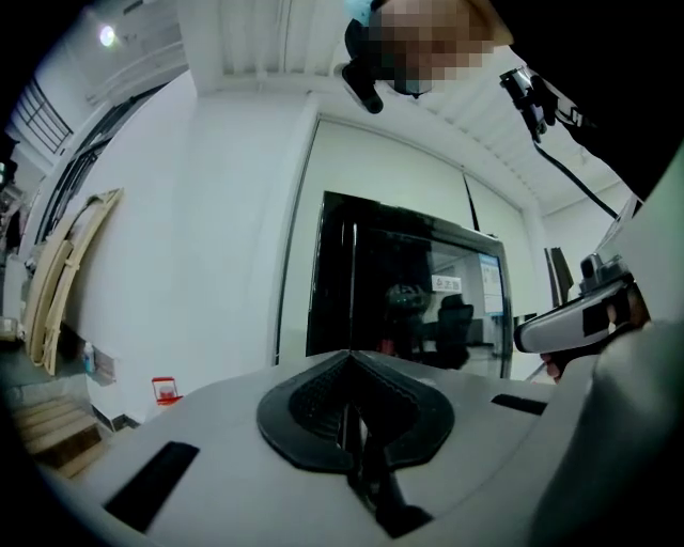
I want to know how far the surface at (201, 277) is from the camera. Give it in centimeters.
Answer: About 61.3 cm.
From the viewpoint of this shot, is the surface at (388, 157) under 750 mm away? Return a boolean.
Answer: False
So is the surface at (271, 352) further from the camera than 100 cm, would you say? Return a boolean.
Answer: False
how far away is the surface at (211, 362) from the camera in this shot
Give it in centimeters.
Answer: About 56.2 cm.
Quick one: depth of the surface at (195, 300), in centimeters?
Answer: About 58.7 cm.
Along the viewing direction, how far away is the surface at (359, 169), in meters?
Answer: About 1.108 m.
